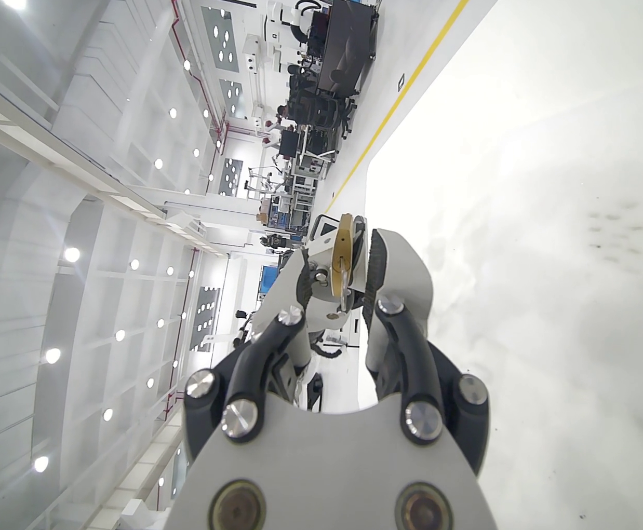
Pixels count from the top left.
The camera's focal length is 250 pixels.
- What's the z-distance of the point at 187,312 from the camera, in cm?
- Close to 599.4 cm.
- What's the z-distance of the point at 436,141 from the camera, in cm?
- Close to 34.8 cm.
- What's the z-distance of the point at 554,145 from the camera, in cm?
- Close to 17.8 cm.
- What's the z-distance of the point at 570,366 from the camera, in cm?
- Close to 16.2 cm.
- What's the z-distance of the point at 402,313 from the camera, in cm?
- Close to 8.5 cm.
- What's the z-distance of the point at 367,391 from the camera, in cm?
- Close to 52.0 cm.
